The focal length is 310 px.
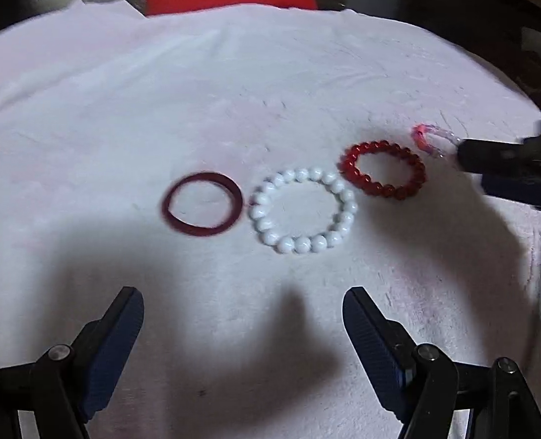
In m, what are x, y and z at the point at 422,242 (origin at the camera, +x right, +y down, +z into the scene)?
(0.099, 0.015, 0.181)

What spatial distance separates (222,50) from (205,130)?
0.590 ft

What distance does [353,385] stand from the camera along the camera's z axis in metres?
0.130

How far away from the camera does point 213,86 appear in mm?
281

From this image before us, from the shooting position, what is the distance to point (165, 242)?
0.580 ft

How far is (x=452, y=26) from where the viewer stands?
70.1 cm

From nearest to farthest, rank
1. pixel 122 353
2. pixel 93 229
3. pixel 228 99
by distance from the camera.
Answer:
pixel 122 353 → pixel 93 229 → pixel 228 99

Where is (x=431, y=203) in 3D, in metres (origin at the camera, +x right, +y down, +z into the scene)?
(0.118, -0.011, 0.201)

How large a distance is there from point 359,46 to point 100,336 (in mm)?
455

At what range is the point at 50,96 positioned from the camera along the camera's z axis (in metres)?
0.301

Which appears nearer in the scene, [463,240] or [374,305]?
[374,305]

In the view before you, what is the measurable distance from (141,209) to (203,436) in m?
0.144

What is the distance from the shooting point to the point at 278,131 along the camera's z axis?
0.779ft

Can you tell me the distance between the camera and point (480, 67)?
41.6 cm

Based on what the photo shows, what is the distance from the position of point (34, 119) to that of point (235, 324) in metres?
0.331

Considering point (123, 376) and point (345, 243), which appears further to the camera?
point (345, 243)

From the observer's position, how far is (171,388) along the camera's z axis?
0.417ft

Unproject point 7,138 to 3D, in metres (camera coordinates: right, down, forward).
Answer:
(-0.302, -0.093, 0.245)

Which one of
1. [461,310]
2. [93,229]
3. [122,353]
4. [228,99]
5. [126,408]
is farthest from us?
[228,99]

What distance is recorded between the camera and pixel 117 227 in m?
0.181

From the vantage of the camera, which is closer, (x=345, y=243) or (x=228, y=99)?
(x=345, y=243)

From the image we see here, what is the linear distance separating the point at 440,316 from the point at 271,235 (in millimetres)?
112

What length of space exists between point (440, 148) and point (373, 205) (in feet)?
0.364
